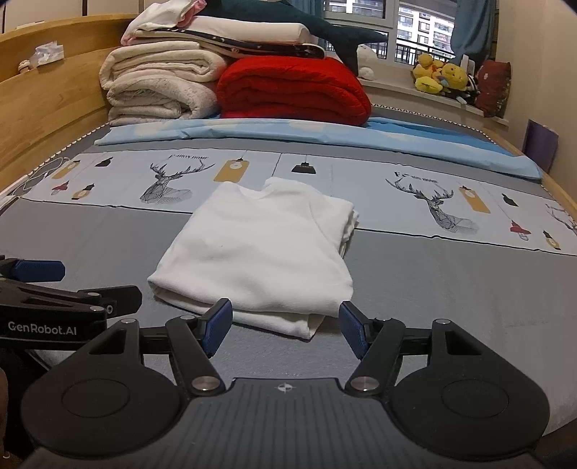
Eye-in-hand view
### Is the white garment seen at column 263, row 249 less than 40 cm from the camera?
yes

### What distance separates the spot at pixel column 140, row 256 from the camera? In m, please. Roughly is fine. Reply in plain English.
The spot at pixel column 140, row 256 has a depth from the camera of 0.39 m.

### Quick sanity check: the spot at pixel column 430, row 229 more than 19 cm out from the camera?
yes

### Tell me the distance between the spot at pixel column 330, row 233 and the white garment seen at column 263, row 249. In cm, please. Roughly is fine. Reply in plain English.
A straight line from the spot at pixel column 330, row 233 to the white garment seen at column 263, row 249 would be 10 cm long.

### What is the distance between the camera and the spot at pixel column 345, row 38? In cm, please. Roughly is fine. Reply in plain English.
The spot at pixel column 345, row 38 sits 86 cm from the camera.

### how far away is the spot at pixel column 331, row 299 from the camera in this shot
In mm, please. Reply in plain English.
From the lens, the spot at pixel column 331, row 299 is about 283 mm away.

